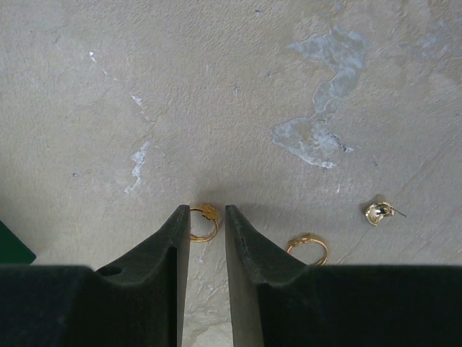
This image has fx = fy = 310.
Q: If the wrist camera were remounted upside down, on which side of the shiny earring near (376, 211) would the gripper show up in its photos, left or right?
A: right
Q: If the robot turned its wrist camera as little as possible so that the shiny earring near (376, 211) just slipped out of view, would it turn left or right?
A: left
